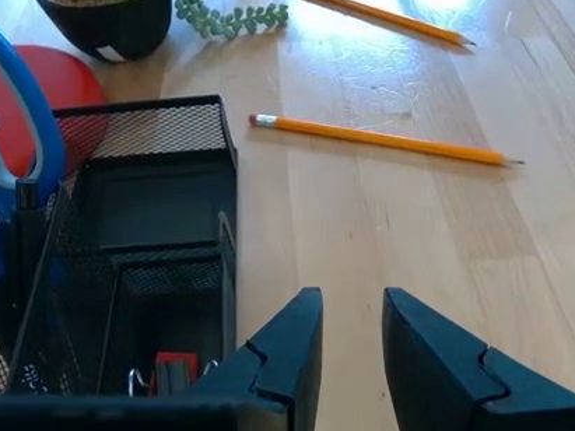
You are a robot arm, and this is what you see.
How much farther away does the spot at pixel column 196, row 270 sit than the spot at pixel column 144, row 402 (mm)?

196

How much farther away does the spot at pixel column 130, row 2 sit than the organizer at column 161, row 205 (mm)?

43

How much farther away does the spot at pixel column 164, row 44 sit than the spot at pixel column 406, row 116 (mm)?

68

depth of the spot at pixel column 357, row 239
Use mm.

268

